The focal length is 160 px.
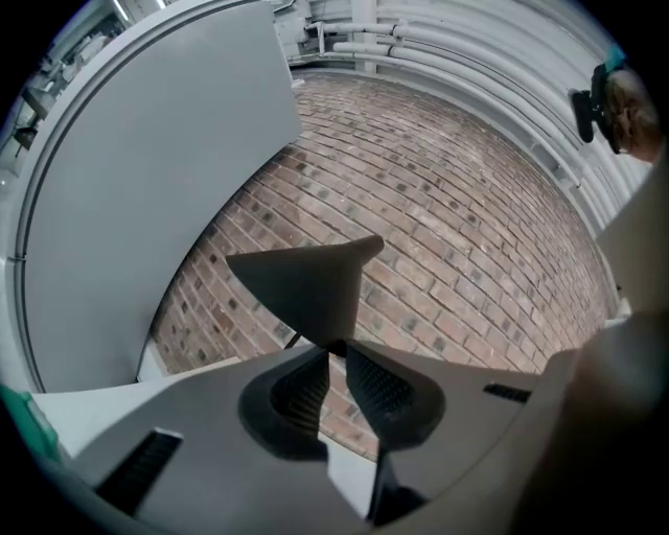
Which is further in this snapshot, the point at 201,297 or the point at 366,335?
the point at 201,297

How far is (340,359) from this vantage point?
369mm

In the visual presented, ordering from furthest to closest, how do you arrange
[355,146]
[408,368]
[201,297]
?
[355,146] → [201,297] → [408,368]

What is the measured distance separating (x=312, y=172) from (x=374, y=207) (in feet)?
0.862

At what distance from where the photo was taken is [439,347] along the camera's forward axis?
350mm

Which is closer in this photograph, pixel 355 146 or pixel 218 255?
pixel 218 255

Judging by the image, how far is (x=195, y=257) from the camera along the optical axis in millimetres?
473

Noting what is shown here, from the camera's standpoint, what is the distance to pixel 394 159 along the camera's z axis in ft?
1.651

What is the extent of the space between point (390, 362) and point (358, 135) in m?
0.776

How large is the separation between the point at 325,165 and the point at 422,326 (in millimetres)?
610

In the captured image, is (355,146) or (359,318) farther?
(355,146)

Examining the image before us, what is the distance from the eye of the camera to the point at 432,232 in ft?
1.397

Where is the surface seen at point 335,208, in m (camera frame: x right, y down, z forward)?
(0.000, -0.181, 0.472)

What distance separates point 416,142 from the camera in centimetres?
52.0

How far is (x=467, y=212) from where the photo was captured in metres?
0.429

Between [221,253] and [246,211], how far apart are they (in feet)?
0.558

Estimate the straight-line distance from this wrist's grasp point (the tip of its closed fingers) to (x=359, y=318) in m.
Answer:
0.296

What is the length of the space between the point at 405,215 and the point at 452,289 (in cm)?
25.7

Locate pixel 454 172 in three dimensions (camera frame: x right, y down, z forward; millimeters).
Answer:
(460, -363, 471)

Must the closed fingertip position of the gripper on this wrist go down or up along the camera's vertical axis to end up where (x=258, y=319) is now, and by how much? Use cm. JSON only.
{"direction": "down", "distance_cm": 9.5}

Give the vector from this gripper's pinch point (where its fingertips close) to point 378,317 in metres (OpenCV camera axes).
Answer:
(0.104, 0.077, 0.276)

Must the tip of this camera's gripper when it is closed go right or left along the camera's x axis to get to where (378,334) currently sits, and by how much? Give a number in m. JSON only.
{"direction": "right", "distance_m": 0.103}

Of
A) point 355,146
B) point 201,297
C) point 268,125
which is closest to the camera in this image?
point 268,125

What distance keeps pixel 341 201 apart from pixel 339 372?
0.493 metres

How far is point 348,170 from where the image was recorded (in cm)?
50.5

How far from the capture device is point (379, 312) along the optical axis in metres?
0.389

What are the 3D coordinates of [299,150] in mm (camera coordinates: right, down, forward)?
(-146, -475, 554)
